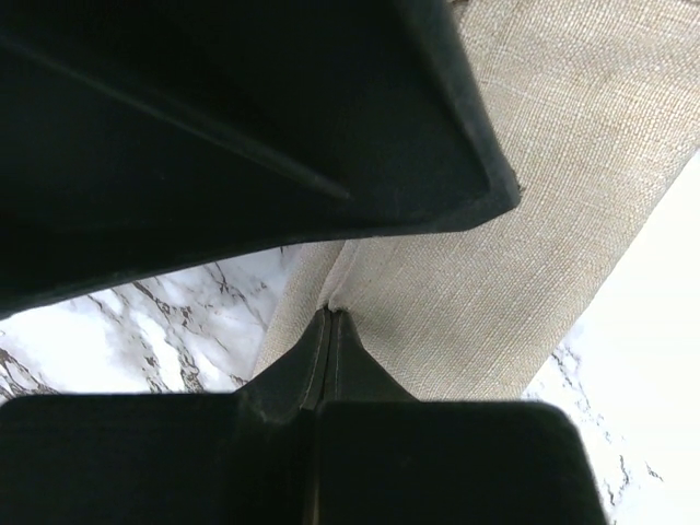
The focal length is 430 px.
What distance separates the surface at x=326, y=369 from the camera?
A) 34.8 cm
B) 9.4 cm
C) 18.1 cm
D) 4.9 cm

B) 9.4 cm

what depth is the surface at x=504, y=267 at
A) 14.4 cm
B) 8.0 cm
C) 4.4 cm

A) 14.4 cm

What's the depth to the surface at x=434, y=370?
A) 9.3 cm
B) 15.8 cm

B) 15.8 cm

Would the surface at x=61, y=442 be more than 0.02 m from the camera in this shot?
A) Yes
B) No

A) Yes

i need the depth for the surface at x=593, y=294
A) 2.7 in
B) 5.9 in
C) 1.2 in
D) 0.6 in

B) 5.9 in

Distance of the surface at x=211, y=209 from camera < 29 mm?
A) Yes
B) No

B) No

